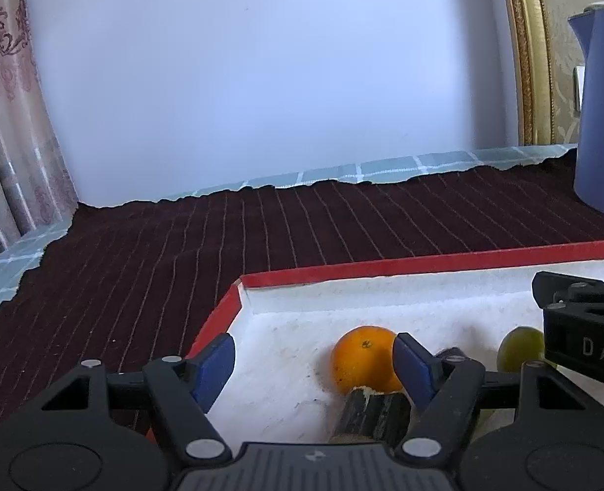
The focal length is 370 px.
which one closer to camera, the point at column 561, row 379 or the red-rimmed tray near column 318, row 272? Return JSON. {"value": "point at column 561, row 379"}
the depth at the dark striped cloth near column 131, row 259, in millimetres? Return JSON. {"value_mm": 414}
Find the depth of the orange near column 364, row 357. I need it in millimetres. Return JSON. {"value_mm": 178}
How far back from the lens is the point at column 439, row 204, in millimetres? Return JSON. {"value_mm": 384}
